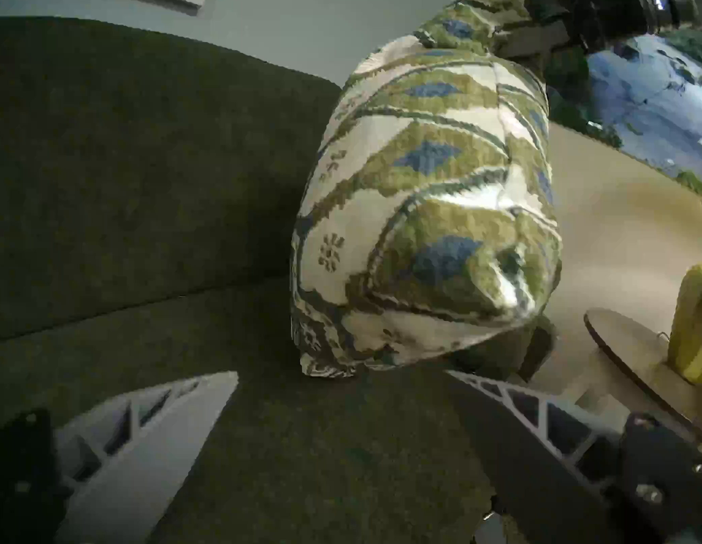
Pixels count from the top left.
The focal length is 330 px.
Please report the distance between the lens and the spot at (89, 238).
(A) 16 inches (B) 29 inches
A
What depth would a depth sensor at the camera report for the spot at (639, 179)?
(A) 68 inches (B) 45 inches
B
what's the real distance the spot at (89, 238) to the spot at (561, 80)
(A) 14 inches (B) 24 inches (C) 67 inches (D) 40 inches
C
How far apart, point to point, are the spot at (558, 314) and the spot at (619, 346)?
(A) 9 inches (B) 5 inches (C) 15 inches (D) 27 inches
D
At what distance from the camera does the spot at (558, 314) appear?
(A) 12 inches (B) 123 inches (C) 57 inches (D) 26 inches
C
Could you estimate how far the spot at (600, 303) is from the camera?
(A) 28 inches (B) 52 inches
B
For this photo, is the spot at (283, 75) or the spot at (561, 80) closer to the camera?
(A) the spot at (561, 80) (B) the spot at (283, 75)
B
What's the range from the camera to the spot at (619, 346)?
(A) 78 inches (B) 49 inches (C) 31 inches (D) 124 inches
C
